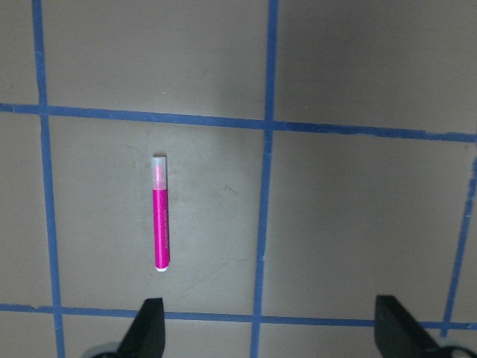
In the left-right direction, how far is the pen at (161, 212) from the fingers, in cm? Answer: The sideways correction needed to align the end effector with the pen at (161, 212) is 10.5 cm to the left.
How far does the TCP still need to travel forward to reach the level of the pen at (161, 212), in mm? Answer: To be level with the pen at (161, 212), the gripper must still advance 234 mm.
